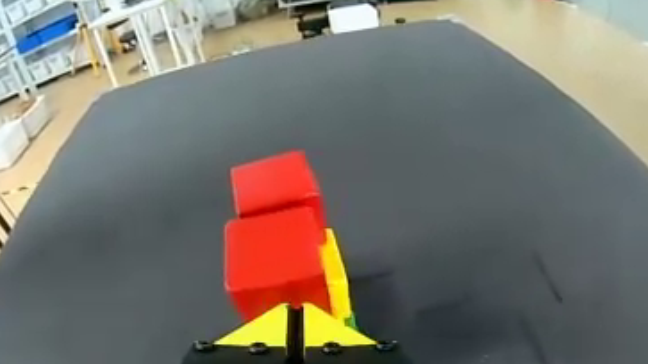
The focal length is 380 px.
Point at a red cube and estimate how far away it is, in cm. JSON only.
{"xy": [272, 264], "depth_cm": 11.0}
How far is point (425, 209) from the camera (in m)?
0.28
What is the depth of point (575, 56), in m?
2.15
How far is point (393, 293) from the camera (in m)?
0.22
